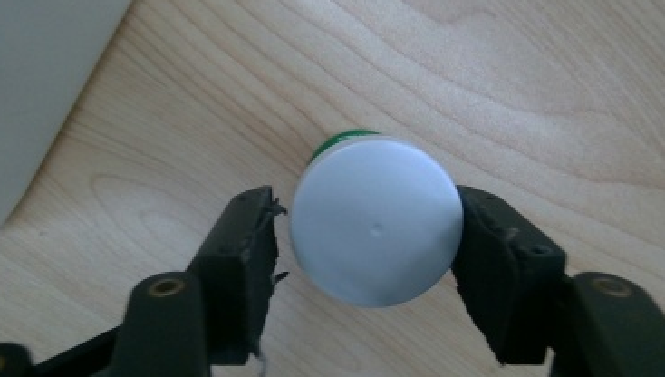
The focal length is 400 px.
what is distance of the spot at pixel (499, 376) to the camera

Approx. 15.8 centimeters

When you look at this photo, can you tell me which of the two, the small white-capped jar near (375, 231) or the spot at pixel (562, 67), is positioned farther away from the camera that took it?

The spot at pixel (562, 67)

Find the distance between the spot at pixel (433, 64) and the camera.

Approx. 13.5 centimeters

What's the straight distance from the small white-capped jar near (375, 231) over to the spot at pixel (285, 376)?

Approx. 10.0 centimeters

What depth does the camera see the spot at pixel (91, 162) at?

Approx. 13.9 centimeters

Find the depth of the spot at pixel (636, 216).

Approx. 14.7 centimeters

